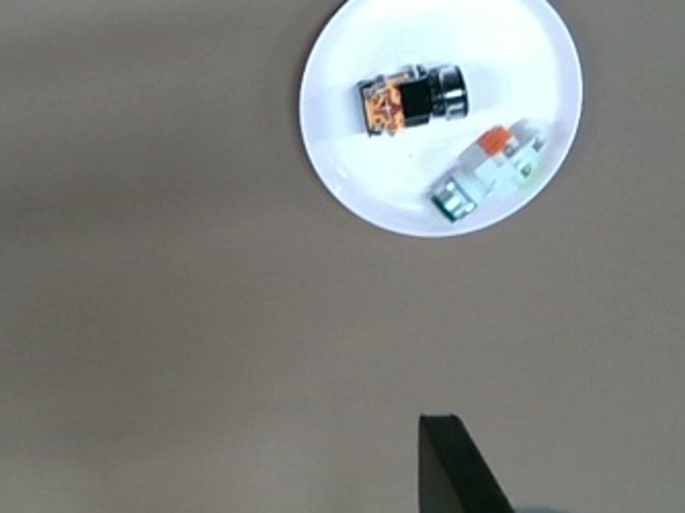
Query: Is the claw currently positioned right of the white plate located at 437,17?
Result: no
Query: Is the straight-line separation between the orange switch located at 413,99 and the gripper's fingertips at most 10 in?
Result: no
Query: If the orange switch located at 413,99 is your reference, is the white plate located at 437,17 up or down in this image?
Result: up
